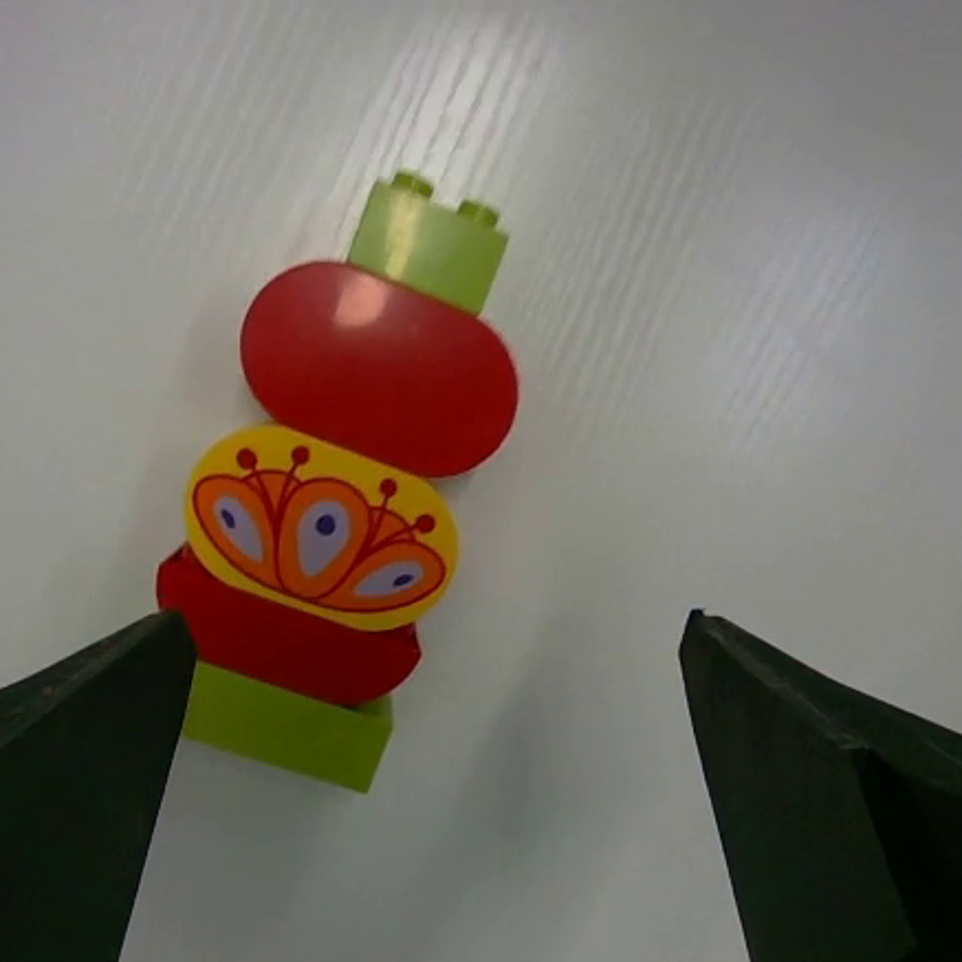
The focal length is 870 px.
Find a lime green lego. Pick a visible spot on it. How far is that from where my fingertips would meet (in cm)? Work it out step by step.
Where the fingertips would meet: at (433, 637), depth ~ 14.9 cm
Lime green lego: at (443, 252), depth ~ 18.9 cm
Ahead = object depth - fingertip depth = 18.9 - 14.9 = 4.0 cm
Right of the fingertips ~ 0.0 cm
Down from the fingertips ~ -7.9 cm
Straight-line distance = sqrt(ahead**2 + right**2 + down**2) = sqrt(4.0**2 + 0.0**2 + (-7.9)**2) = 8.9 cm
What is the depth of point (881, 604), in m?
0.247
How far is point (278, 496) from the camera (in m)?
0.193
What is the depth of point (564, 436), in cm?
22.9
